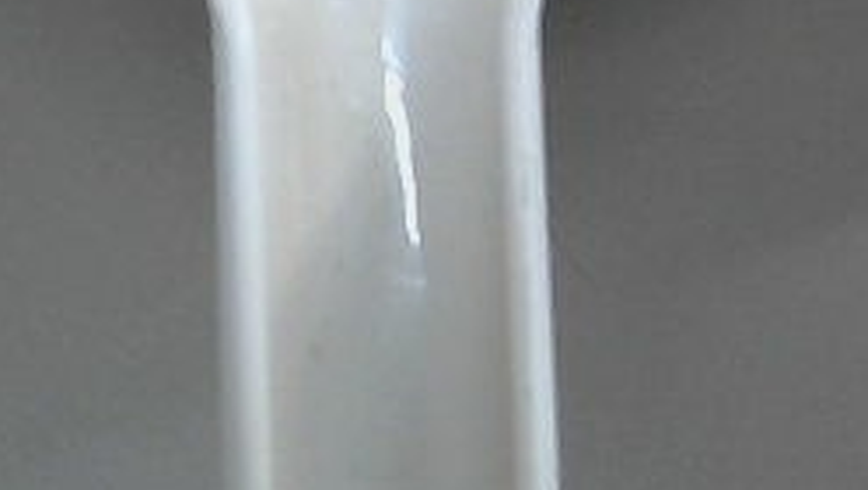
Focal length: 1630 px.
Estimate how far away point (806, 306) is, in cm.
23.7
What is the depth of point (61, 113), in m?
0.23
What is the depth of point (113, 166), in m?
0.24
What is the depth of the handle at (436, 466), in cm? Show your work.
Physical size ≈ 3.0 cm
Edges: (231, 468), (553, 465)
Size in the image = √((553 - 231)² + (468 - 465)²) = 322 px
Depth = focal length · physical size / size in the image = 1630 · 3.0 / 322 = 15.2 cm
